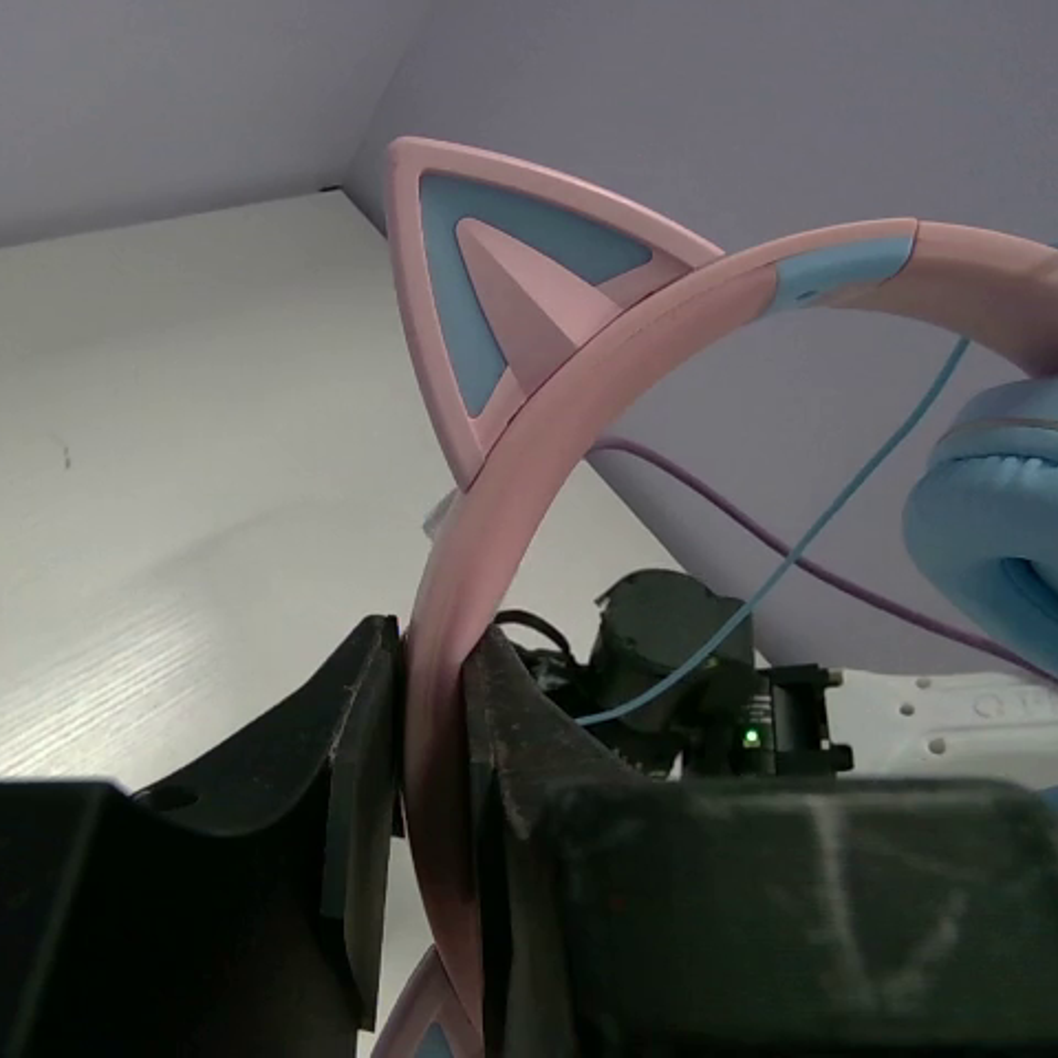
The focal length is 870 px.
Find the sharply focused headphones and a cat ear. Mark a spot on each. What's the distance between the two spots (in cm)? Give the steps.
Sharply focused headphones: pixel (554, 296), depth: about 12.8 cm
Cat ear: pixel (514, 254), depth: about 12.8 cm
Offset across the image: about 0.9 cm
Depth offset = 12.8 - 12.8 = 0.0 cm
Distance = sqrt(offset across the image^2 + depth offset^2) = sqrt(0.9^2 + 0.0^2) = 0.9 cm
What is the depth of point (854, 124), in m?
0.644
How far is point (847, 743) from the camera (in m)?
0.405
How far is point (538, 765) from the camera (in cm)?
8.4
